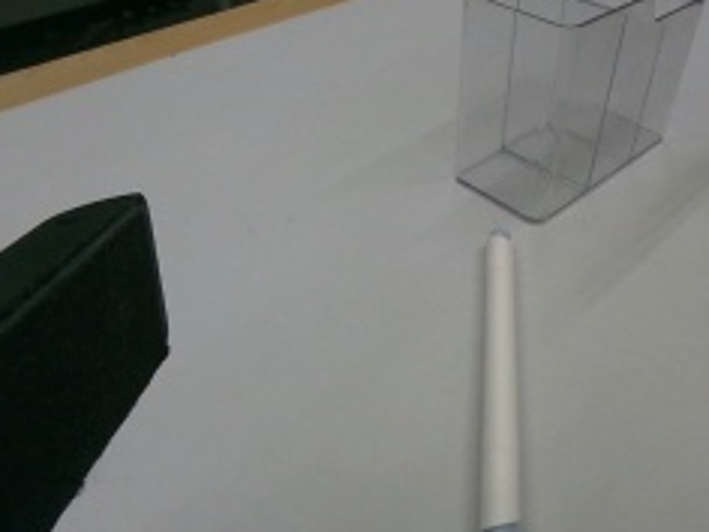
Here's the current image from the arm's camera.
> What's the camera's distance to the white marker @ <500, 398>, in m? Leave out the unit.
0.235
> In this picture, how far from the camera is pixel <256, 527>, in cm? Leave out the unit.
21.7
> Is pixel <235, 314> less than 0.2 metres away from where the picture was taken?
No
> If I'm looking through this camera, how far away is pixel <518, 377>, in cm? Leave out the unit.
25.3
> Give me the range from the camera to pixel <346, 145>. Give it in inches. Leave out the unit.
15.3
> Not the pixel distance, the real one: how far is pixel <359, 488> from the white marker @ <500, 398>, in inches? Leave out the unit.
2.3
